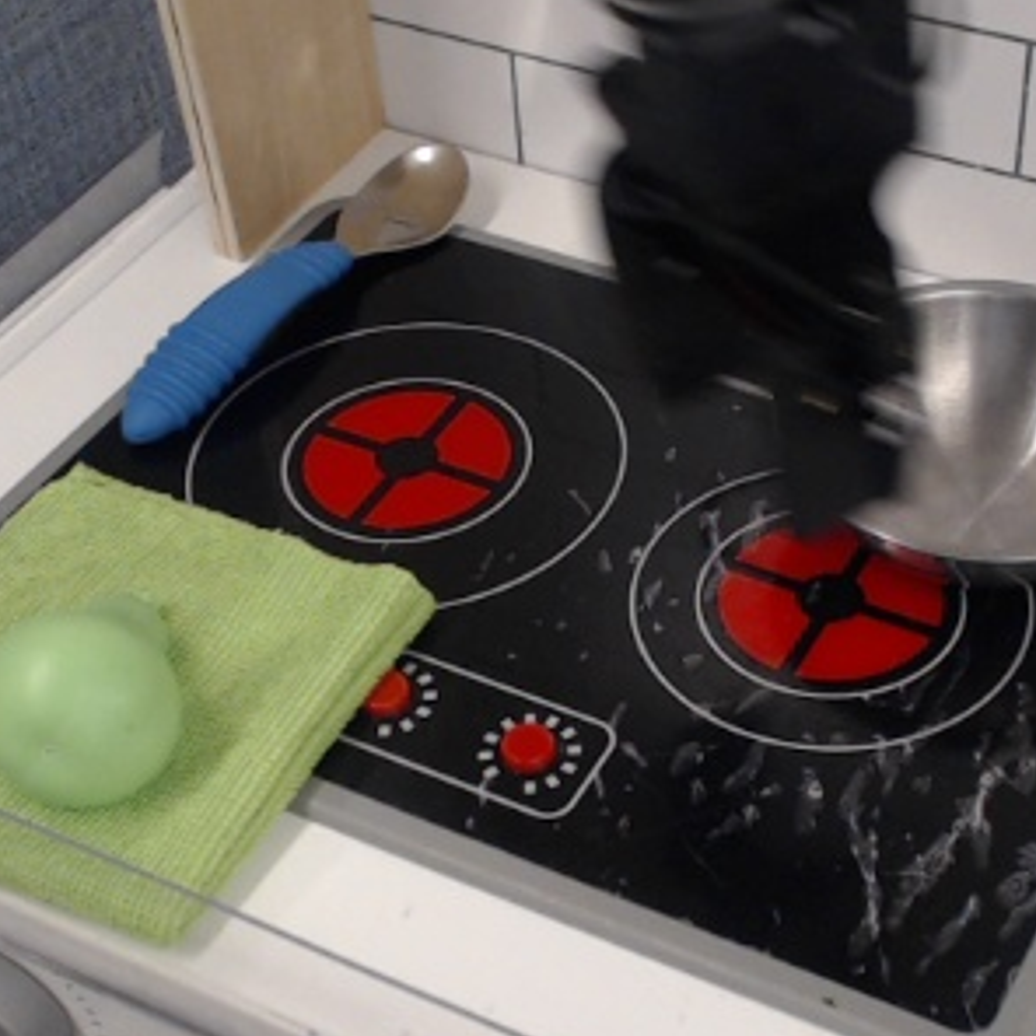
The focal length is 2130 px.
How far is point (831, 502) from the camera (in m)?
0.42
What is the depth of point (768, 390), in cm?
39.4
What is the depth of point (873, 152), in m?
0.40
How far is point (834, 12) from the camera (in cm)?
37.4
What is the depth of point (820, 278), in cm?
37.0
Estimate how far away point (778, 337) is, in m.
0.38
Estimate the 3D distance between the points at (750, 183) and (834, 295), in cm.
2.6
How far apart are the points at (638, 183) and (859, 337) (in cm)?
7.7
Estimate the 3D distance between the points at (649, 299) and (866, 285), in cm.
8.8
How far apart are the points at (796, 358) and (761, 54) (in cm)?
5.3
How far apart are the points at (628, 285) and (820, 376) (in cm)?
7.2
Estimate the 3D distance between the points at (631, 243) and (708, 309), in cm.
2.7
